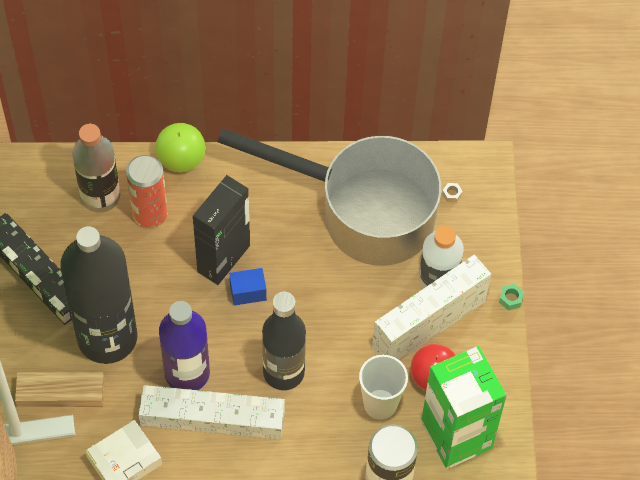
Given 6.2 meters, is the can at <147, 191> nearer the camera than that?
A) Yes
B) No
A)
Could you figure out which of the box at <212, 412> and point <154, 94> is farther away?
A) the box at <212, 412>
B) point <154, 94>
B)
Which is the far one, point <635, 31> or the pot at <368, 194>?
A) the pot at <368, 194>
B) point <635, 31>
B)
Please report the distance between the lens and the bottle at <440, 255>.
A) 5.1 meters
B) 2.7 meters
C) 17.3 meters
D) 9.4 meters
B)
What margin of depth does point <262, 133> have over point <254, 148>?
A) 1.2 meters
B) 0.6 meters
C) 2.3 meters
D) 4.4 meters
B)
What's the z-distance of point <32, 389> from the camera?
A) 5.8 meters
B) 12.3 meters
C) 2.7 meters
C)
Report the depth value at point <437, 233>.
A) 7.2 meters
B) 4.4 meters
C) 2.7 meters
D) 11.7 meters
C)
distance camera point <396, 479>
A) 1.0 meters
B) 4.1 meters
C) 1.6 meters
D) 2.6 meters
D)
